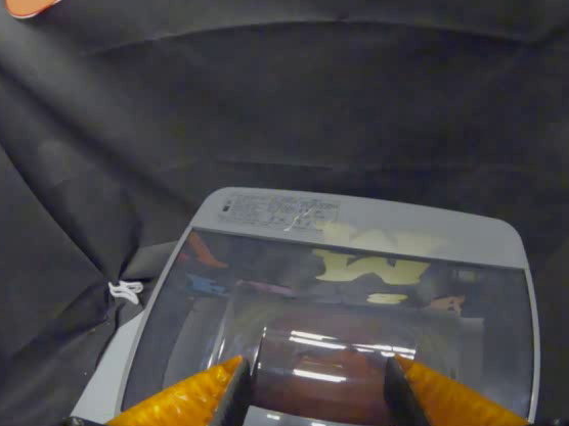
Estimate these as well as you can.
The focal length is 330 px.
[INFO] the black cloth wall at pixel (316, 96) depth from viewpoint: 0.526 m.
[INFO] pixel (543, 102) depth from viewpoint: 0.429 m.
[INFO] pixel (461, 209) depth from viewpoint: 0.706 m.
